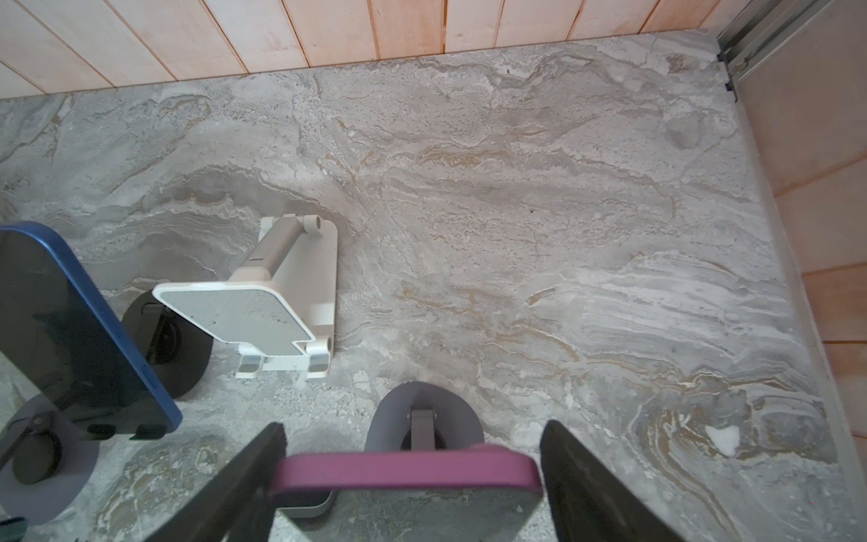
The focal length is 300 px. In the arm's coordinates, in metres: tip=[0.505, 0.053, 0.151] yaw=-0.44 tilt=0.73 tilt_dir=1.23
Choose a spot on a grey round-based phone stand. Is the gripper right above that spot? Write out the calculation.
Grey round-based phone stand: at (394, 412)
Where the gripper would land: (408, 438)
Offset right in the picture ≈ -0.022 m
Offset up in the picture ≈ -0.016 m, after correcting for the viewing angle (in raw pixels, the point is above the landing spot)
Picture right, in the arm's axes = (cos(yaw), sin(yaw)) = (cos(-0.44), sin(-0.44)) = (0.905, -0.426)
Picture up, in the arm's axes = (-sin(yaw), cos(yaw)) = (0.426, 0.905)
Move = offset right × picture right + offset up × picture up = -0.022 × (0.905, -0.426) + (-0.016) × (0.426, 0.905) = (-0.027, -0.005) m
New position = tip + move = (0.505, 0.053) + (-0.027, -0.005) = (0.478, 0.048) m
Distance to move = √((-0.027)² + (-0.005)²) = 0.027 m
Lined up (within 0.02 m)? 0.027 ≥ 0.02, so no
